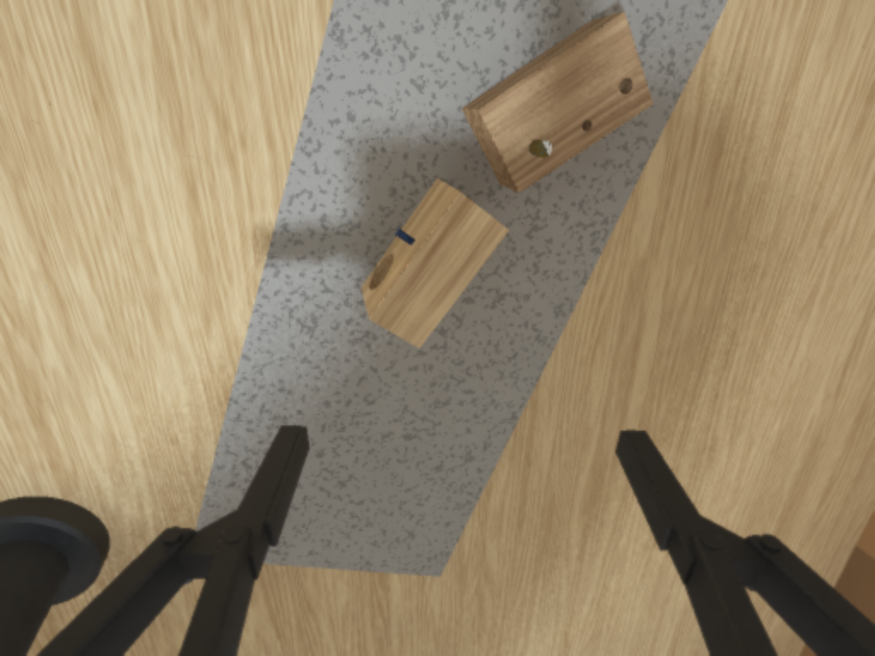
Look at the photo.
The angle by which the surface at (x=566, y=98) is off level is 0 degrees.
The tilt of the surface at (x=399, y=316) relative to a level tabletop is 0 degrees.
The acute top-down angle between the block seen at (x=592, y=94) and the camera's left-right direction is 31 degrees.
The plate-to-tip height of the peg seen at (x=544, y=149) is 1.1 cm.
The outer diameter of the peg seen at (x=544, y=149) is 0.9 cm.
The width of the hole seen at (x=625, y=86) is 0.9 cm.
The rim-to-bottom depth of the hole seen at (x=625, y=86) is 0.8 cm.
